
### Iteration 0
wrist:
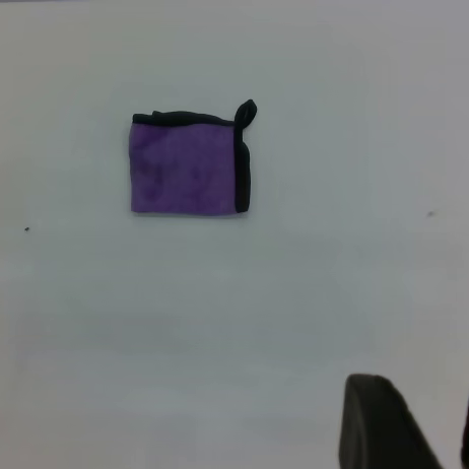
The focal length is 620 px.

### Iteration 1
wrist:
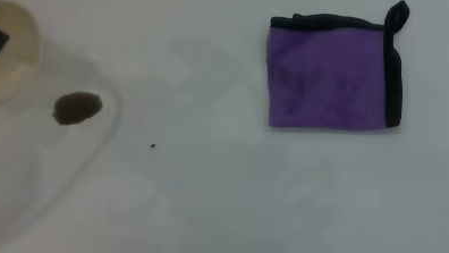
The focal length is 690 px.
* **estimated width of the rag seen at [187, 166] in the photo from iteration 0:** 11.8 cm

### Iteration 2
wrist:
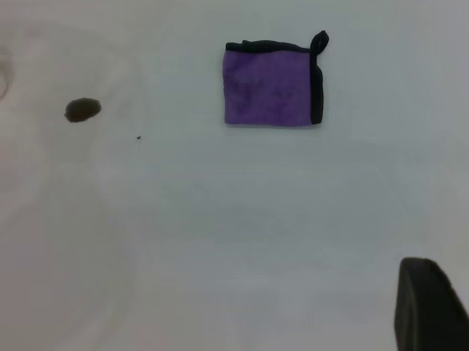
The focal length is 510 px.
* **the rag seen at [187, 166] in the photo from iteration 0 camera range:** 60.3 cm
